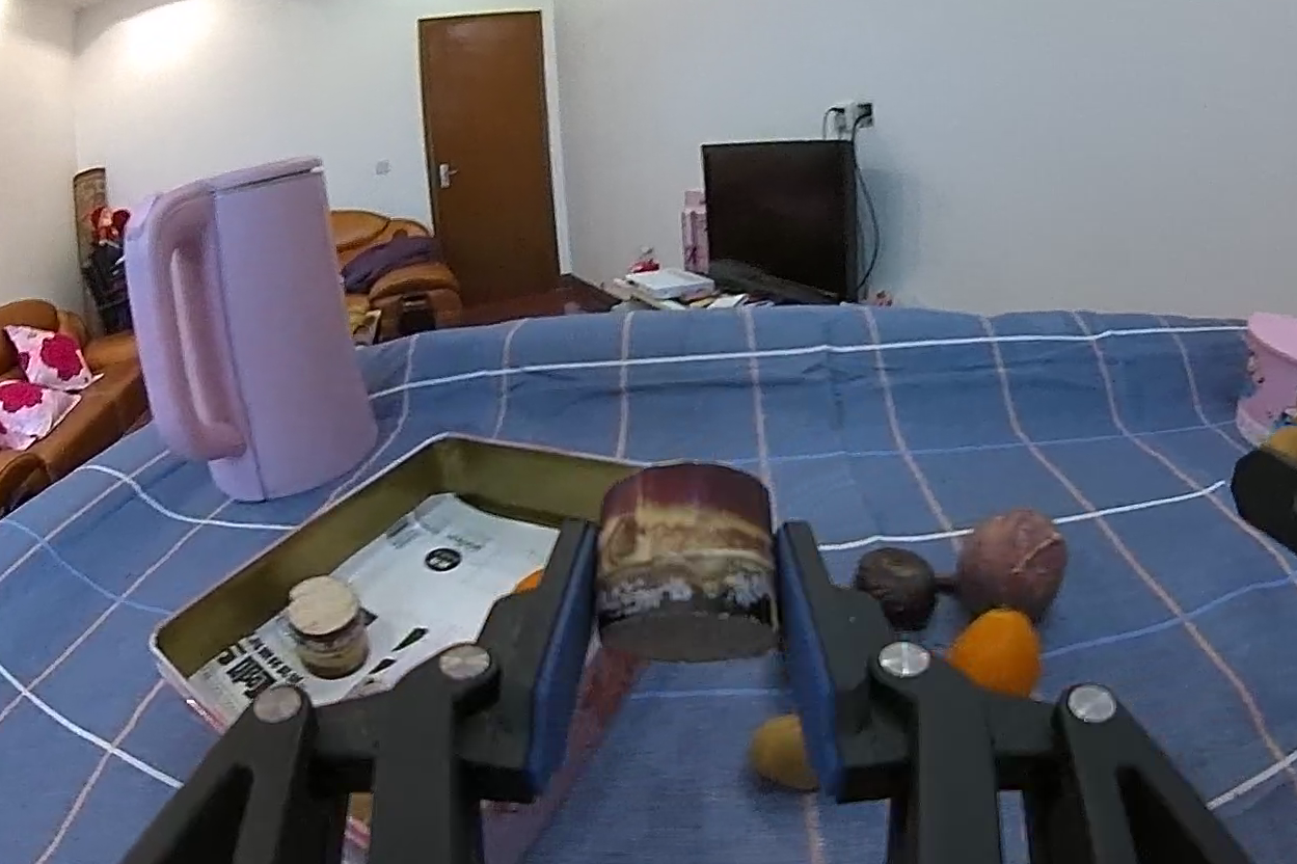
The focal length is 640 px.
Going by the photo, to move the short brown cylinder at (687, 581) to where the tall pink kettle is, would you go right or left?

left

So the gripper opens to 2.4 in. Is the short brown cylinder too wide for it?

no

The short brown cylinder is the goal; which way does the tall pink kettle move relative to the camera: farther or closer?

closer

Direction in the image for moving the short brown cylinder to the tall pink kettle? Answer up or down.

up

